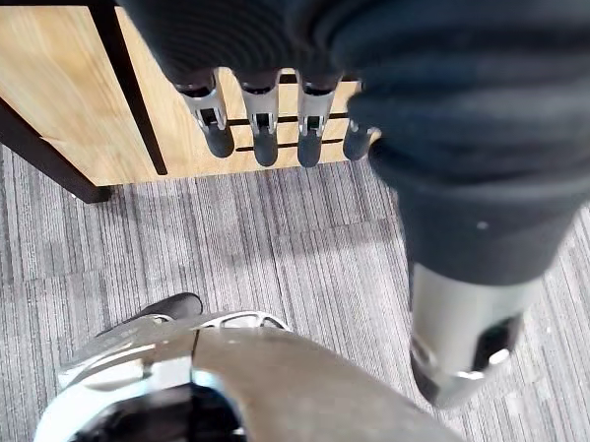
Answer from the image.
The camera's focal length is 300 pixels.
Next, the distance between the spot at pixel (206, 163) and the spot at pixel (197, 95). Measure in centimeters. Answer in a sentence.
As the crow flies, the spot at pixel (206, 163) to the spot at pixel (197, 95) is 39.3 centimeters.
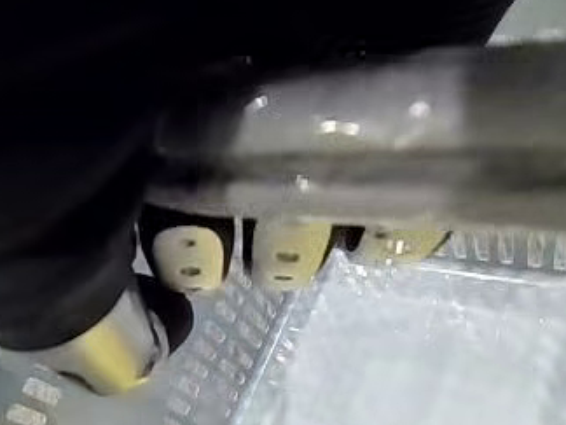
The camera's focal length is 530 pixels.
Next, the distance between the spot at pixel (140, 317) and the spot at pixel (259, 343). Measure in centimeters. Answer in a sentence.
As the crow flies, the spot at pixel (140, 317) to the spot at pixel (259, 343) is 26.4 centimeters.
